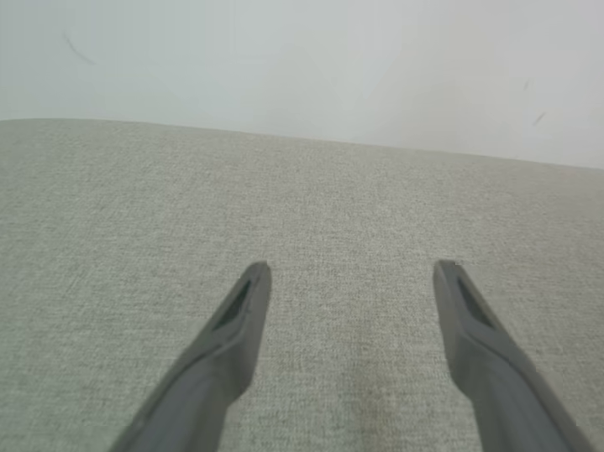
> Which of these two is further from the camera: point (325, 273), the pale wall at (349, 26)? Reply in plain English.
The pale wall at (349, 26), it's more distant.
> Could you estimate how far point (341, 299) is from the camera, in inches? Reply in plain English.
Around 6.9 inches.
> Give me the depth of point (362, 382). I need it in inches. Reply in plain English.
Point (362, 382) sits about 5.7 inches away.
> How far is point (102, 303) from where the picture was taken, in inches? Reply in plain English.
About 6.8 inches.
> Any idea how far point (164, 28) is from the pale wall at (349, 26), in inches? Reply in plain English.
About 7.9 inches apart.
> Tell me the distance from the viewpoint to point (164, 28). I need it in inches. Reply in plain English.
It's 18.1 inches away.
